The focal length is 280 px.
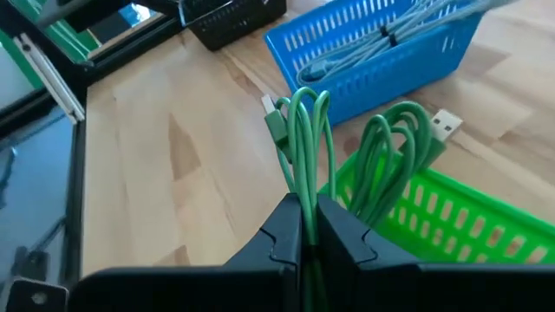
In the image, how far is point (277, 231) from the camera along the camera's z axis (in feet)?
0.24

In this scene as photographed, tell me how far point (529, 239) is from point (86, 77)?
62.4 centimetres

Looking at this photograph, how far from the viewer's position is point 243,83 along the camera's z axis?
34.4cm

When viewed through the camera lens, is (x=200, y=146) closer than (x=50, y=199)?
Yes

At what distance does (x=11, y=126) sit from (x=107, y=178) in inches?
13.85

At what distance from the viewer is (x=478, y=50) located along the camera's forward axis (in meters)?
0.25

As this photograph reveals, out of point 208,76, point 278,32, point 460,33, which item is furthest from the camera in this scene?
point 208,76

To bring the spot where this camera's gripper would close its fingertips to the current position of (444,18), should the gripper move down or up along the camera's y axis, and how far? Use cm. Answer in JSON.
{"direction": "up", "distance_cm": 11.6}

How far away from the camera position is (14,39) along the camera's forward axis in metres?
0.43

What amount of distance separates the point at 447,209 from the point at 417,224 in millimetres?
27

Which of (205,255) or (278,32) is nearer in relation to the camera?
(205,255)

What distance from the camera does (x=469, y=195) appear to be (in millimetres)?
120

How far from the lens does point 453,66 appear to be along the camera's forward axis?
0.23 metres

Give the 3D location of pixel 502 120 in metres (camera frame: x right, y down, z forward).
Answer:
(0.159, -0.027, 0.201)

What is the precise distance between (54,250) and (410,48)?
1.144 feet

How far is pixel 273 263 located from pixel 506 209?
106mm

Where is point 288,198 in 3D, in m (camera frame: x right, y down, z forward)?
(0.002, 0.015, 0.100)

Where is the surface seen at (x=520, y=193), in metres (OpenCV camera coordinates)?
(0.144, 0.022, 0.168)

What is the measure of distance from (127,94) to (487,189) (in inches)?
18.68

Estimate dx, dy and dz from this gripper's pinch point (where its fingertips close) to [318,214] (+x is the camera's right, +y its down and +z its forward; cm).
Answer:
(0.1, 0.0, -2.1)

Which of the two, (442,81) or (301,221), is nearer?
(301,221)

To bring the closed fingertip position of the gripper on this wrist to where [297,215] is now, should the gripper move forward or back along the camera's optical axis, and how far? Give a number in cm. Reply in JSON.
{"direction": "back", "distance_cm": 2.5}

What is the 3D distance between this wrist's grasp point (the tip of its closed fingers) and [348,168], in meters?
0.05

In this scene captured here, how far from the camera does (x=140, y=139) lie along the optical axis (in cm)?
34.6

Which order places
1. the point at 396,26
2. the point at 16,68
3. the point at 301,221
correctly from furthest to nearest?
1. the point at 16,68
2. the point at 396,26
3. the point at 301,221

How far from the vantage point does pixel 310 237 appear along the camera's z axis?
0.302 feet

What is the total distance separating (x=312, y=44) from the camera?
289 mm
